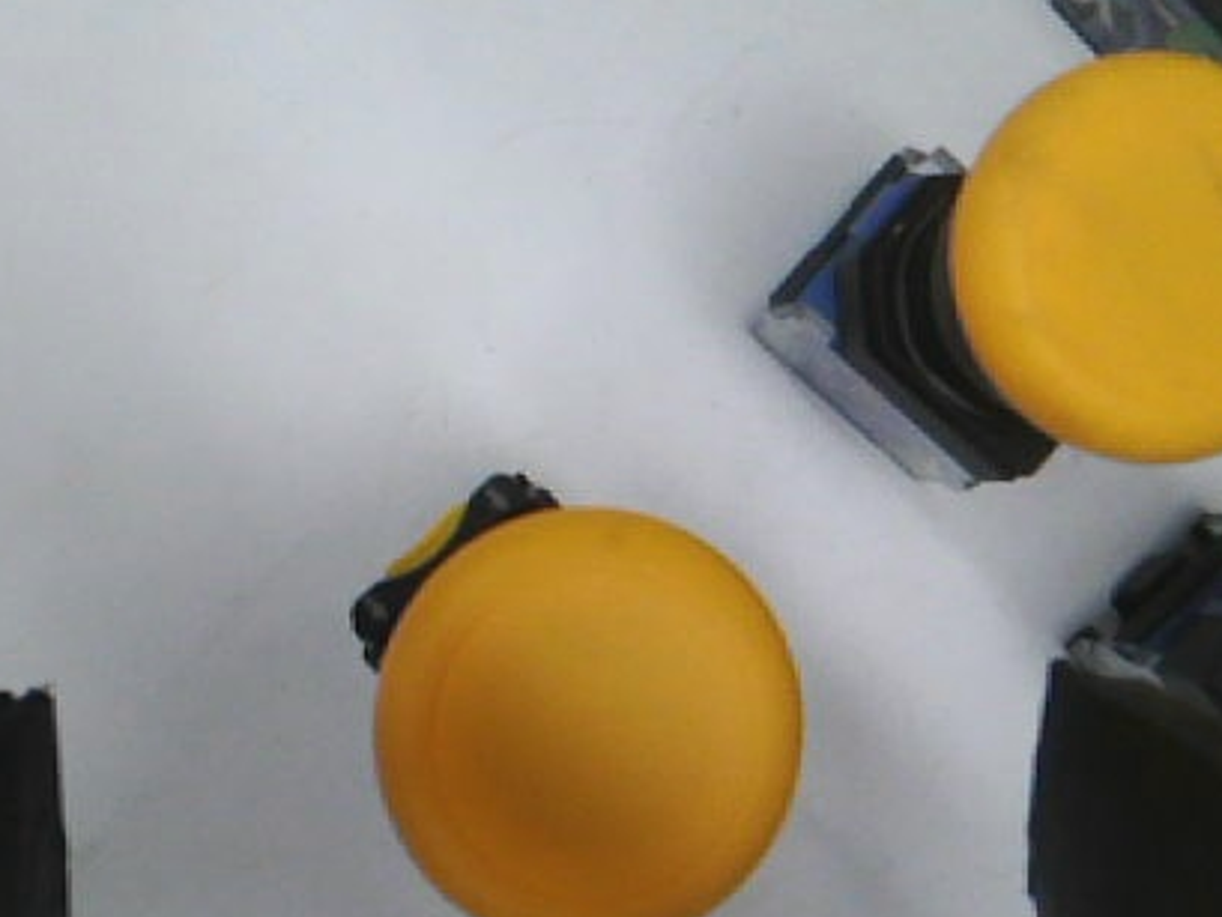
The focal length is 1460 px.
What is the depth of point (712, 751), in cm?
12.9
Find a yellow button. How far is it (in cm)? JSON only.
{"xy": [587, 676], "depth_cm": 12.8}
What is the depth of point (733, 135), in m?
0.21
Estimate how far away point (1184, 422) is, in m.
0.14
